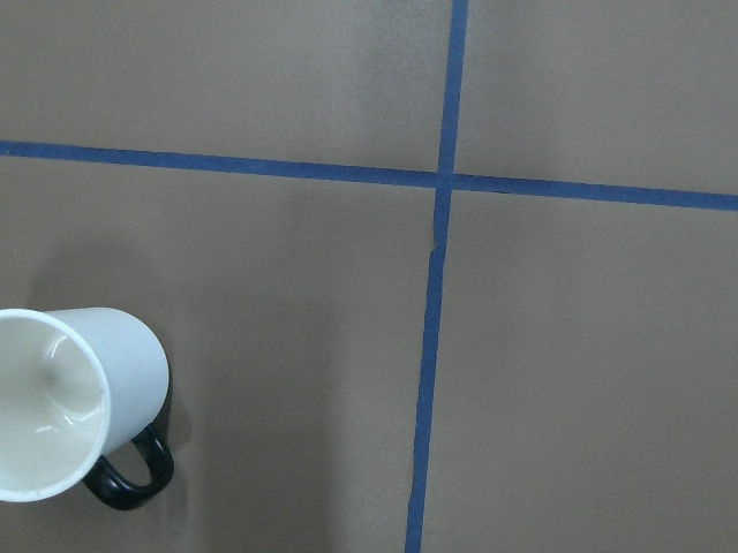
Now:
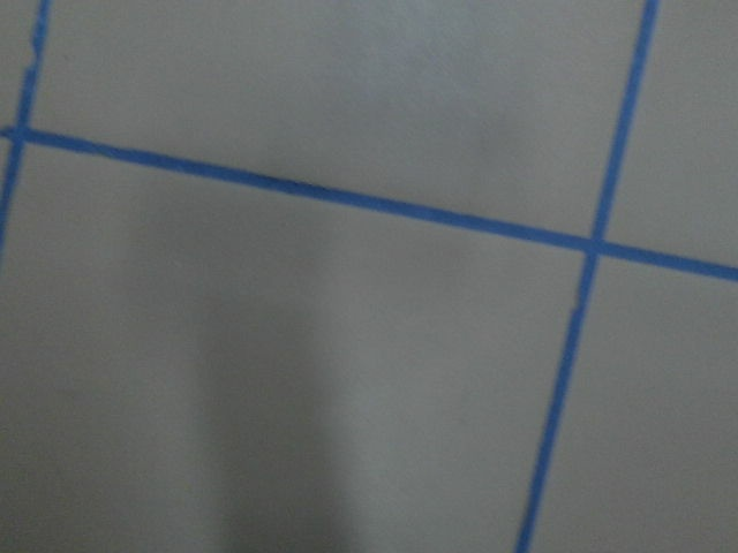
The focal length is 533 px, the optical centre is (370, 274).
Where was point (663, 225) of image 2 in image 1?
[517, 149]
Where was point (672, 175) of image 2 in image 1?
[520, 95]
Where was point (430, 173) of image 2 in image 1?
[260, 123]
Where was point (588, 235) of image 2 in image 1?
[436, 169]
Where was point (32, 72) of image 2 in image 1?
out of view
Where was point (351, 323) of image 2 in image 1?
[194, 290]
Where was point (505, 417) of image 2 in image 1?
[371, 375]
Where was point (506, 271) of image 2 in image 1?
[353, 217]
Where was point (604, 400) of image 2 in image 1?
[477, 346]
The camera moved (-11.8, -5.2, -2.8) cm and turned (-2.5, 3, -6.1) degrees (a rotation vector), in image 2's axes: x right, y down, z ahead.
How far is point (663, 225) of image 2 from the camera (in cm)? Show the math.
In image 1: (517, 149)
Lens distortion: small
Corrected for the turn = (517, 149) rotated by (2.5, -3, 6.1) degrees = (502, 141)
Shift in x = 502 - 663 = -161 px
Pixels from centre = 502 - 370 = 132 px
Depth = (focal length · move right - pixels from centre · move ahead) / shift = (533 · (-11.8) - 132 · (-2.8)) / (-161) = (-6289.4 - (-369.6)) / (-161) = -5919.8 / (-161) = 36.8 cm
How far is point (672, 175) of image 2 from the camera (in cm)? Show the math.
In image 1: (520, 95)
Lens distortion: small
Corrected for the turn = (520, 95) rotated by (2.5, -3, 6.1) degrees = (512, 87)
Shift in x = 512 - 672 = -160 px
Pixels from centre = 512 - 370 = 142 px
Depth = (focal length · move right - pixels from centre · move ahead) / shift = (533 · (-11.8) - 142 · (-2.8)) / (-160) = (-6289.4 - (-397.6)) / (-160) = -5891.8 / (-160) = 36.8 cm
